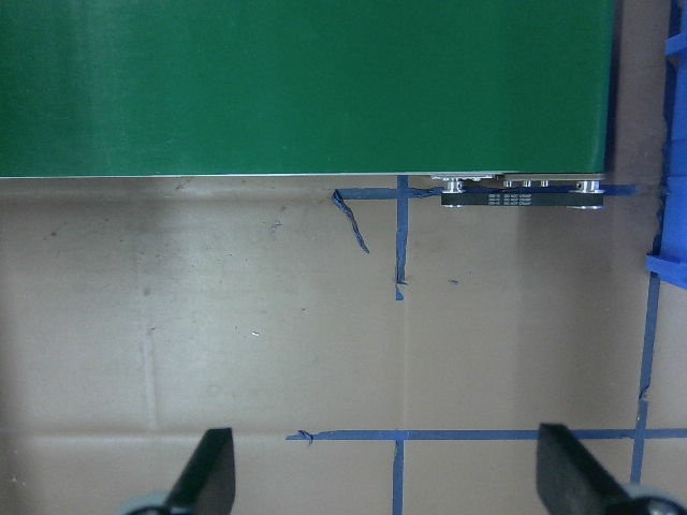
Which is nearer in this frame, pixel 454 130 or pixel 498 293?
pixel 454 130

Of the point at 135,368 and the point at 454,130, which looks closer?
the point at 454,130

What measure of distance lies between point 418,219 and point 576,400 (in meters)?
0.238

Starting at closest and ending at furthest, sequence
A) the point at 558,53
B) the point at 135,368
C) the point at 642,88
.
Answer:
the point at 558,53
the point at 642,88
the point at 135,368

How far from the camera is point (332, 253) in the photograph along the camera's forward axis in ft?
1.540

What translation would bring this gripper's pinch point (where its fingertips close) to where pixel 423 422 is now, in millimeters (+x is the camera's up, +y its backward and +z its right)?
(-105, -334, 65)

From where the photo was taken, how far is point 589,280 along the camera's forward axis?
46.9cm

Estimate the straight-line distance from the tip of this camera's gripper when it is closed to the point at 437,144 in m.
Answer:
0.271

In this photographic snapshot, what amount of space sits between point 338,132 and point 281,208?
0.110 metres

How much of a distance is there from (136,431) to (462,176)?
0.400 metres

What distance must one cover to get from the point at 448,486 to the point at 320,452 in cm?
13.4

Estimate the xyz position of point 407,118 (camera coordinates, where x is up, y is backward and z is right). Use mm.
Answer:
(106, -380, 47)

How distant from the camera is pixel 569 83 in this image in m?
0.375

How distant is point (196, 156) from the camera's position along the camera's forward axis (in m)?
0.386

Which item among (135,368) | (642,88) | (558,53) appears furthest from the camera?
(135,368)

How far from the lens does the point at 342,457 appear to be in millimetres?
502

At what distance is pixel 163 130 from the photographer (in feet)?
1.262

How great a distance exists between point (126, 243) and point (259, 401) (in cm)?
20.0

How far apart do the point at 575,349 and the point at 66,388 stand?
0.502m

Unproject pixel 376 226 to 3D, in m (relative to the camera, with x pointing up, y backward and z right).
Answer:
(0.029, -0.465, 0.028)

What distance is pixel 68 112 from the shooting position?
0.385m

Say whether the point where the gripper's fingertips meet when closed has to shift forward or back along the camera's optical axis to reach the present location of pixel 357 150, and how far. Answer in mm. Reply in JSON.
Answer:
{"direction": "forward", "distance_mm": 224}

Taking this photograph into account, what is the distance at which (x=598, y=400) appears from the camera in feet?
1.600

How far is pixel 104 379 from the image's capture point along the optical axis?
49.3 centimetres

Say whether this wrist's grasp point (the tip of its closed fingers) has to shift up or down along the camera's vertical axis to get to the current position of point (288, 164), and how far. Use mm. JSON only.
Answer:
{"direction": "up", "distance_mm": 130}

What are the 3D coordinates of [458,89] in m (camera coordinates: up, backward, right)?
(0.127, -0.377, 0.085)

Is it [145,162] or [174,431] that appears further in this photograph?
[174,431]
